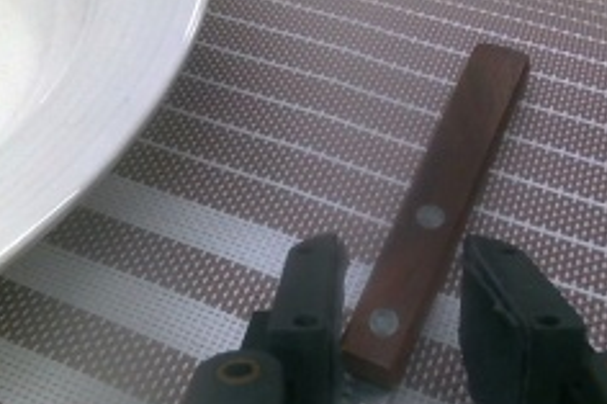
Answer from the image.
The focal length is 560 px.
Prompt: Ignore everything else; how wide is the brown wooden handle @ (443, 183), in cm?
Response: 1.2

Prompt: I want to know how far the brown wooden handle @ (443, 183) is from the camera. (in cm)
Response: 11.2

